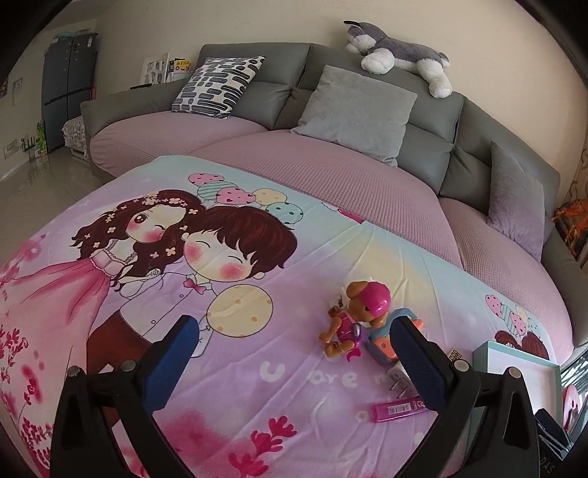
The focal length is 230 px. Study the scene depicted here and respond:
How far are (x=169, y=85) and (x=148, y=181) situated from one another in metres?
1.164

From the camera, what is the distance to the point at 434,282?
29.7 centimetres

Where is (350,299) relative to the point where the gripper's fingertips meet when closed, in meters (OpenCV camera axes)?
(0.053, 0.008, 0.073)

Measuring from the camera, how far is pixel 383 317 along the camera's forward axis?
0.187 metres

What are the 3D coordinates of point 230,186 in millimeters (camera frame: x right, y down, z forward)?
(-109, -115, 371)

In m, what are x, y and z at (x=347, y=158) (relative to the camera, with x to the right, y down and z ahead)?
(0.163, -0.286, 0.626)

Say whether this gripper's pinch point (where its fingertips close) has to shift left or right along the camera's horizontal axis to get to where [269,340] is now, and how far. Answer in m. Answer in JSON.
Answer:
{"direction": "left", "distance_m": 0.022}

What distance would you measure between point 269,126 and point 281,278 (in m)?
0.923

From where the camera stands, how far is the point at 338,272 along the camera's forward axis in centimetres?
27.6

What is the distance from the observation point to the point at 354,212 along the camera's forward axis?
0.428 metres

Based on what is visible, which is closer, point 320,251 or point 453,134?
point 320,251

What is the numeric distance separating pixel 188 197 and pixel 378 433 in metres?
0.386

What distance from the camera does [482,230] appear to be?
53.3 cm

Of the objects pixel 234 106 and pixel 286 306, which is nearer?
pixel 286 306

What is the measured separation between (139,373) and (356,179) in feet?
1.821

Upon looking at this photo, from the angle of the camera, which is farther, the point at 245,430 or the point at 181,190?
the point at 181,190

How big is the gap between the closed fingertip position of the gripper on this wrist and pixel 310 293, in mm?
115

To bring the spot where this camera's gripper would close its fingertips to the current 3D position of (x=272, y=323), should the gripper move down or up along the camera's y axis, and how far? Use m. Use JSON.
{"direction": "down", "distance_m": 0.033}

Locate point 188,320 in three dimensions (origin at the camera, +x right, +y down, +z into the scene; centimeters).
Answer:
(-5.1, 3.3, 9.7)

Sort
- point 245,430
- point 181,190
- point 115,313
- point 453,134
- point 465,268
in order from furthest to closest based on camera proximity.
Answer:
point 453,134
point 465,268
point 181,190
point 115,313
point 245,430

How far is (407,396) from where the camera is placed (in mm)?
169

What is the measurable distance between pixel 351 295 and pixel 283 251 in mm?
115

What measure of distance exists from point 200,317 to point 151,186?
0.871 ft

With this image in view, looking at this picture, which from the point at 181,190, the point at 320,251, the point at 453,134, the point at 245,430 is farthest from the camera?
the point at 453,134

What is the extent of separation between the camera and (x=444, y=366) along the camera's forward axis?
0.063 metres

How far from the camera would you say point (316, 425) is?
145mm

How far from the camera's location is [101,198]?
278mm
